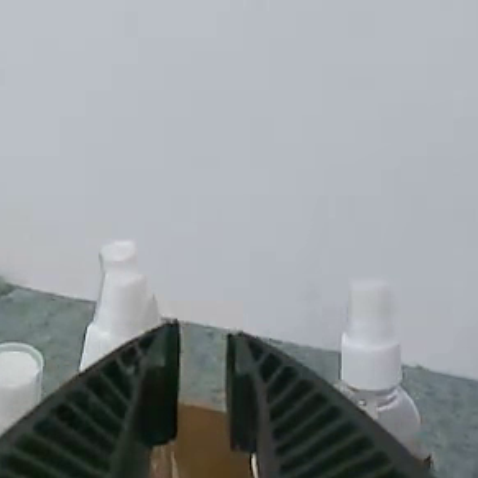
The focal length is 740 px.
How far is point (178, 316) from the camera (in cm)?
55.5
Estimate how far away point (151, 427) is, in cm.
11.3
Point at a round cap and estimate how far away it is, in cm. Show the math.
Pixel: (372, 367)
Edge pixels: (371, 280), (371, 390)
Size in pixels = 390 − 280 = 110 px
True size ≈ 4.4 cm
Distance from the camera = focal length × true size ÷ size in pixels = 740 × 4.4 ÷ 110 = 29.6 cm
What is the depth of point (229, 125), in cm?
49.0
